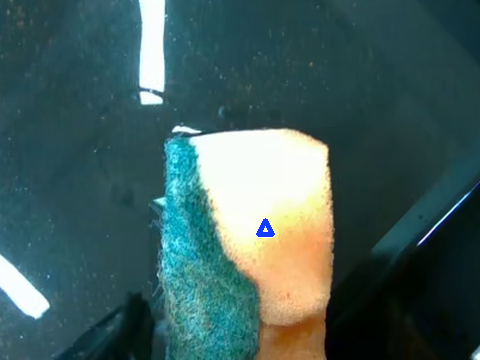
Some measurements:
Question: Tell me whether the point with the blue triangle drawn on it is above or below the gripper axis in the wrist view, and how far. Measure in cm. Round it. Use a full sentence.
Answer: To bring the jaws onto the point with the blue triangle drawn on it vertically in the wrist view, the gripper should travel 3 centimetres up.

